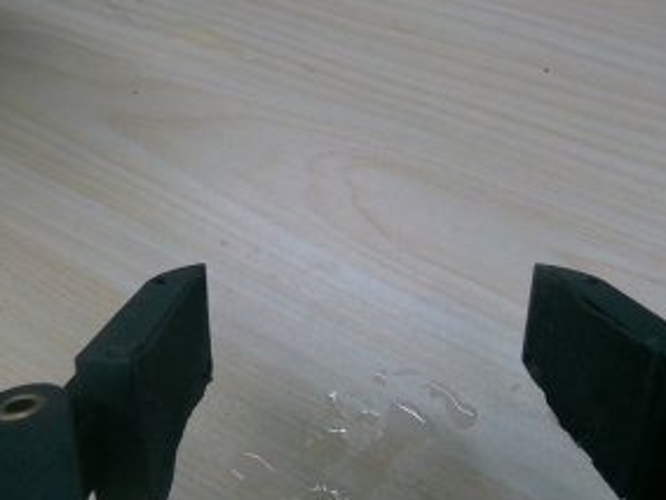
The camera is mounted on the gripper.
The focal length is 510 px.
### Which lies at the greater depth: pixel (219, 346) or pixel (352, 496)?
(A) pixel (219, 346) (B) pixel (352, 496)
(A) pixel (219, 346)

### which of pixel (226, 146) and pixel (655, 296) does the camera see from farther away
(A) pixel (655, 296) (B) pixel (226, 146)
(B) pixel (226, 146)

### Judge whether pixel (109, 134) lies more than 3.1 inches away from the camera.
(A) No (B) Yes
(B) Yes

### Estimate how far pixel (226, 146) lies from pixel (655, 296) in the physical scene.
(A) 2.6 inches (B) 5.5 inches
(B) 5.5 inches

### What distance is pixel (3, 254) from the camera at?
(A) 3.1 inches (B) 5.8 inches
(B) 5.8 inches

